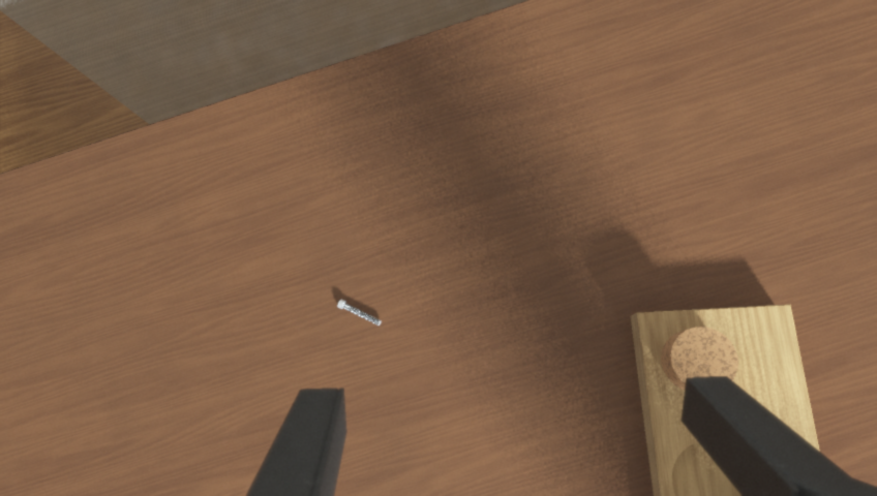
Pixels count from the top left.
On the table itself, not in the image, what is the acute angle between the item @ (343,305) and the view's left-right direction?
roughly 26 deg
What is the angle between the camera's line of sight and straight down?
roughly 15 deg
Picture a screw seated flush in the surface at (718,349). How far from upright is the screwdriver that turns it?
roughly 0 deg
